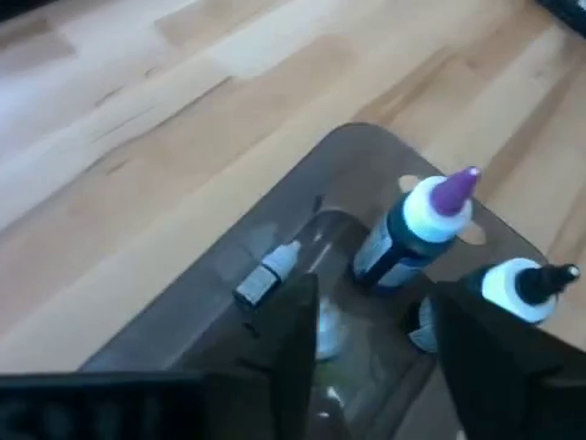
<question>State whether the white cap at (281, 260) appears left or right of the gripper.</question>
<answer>Looks like left.</answer>
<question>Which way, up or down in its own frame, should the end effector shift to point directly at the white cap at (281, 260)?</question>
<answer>It's down in the gripper's frame.</answer>
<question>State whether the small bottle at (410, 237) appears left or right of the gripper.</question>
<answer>Looks like right.</answer>
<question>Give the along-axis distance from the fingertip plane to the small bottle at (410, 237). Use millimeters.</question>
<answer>Estimated 83 millimeters.</answer>
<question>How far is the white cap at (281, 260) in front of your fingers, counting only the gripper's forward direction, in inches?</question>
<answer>4.9 inches along the approach axis.</answer>
